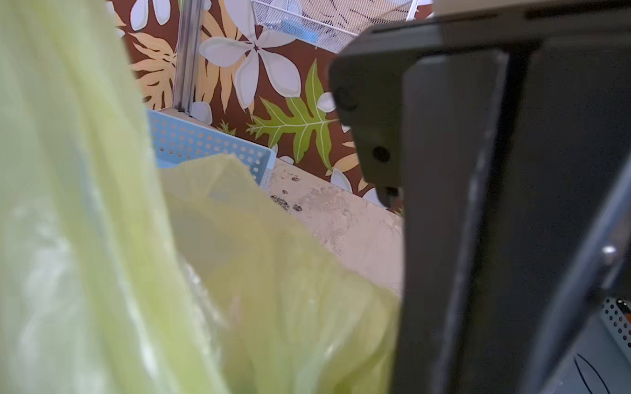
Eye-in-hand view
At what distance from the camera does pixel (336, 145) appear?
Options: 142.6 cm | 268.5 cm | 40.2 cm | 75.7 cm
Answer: 75.7 cm
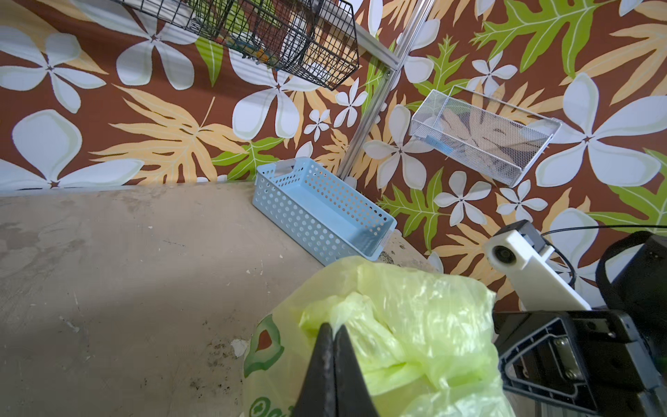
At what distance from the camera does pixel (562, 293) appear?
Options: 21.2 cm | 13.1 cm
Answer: 21.2 cm
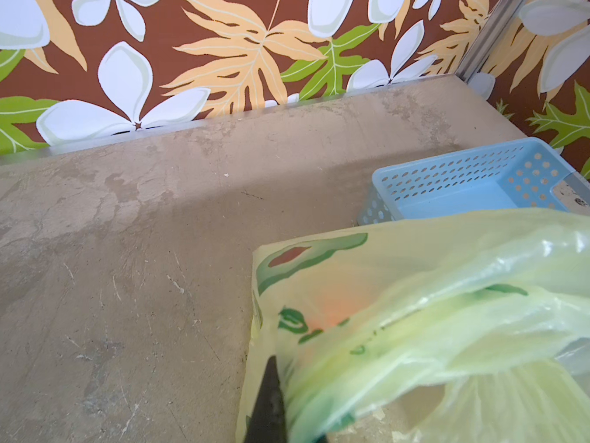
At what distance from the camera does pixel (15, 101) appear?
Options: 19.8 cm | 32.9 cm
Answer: 32.9 cm
